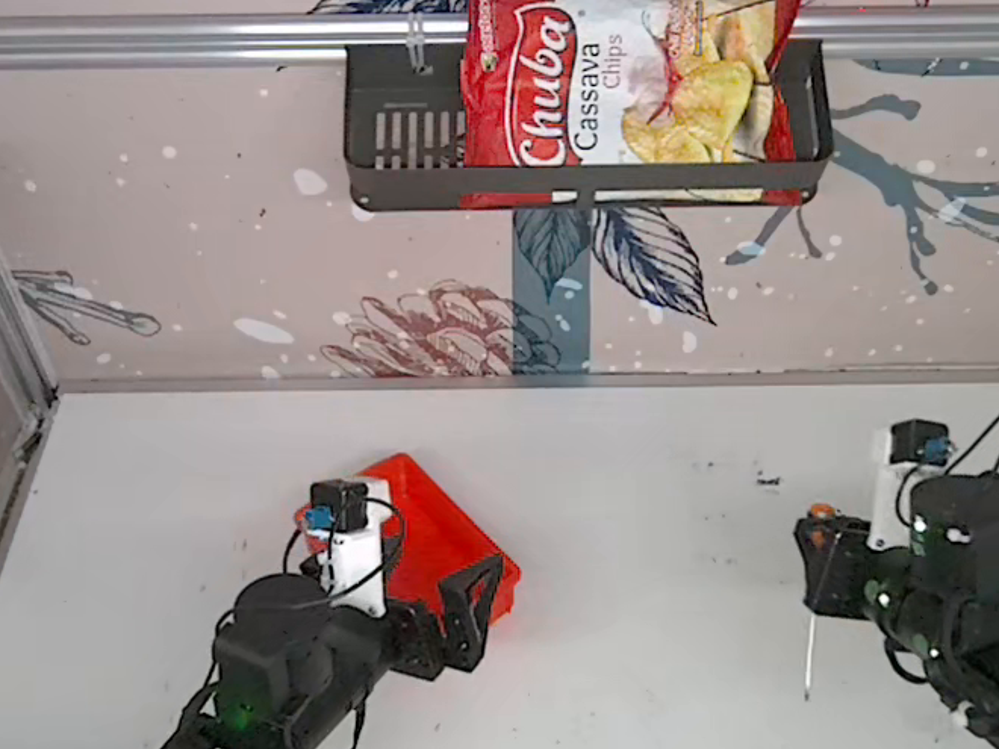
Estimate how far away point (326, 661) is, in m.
0.66
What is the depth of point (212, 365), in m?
1.27
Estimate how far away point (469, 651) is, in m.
0.75
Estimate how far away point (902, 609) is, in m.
0.72
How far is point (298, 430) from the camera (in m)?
1.23
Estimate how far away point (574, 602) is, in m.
1.03
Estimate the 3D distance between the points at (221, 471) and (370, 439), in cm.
17.9
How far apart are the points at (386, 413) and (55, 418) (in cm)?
36.9
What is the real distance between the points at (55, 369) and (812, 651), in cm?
89.5
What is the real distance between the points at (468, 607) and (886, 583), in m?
0.28
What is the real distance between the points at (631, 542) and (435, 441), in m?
0.30
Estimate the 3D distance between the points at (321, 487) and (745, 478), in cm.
57.2
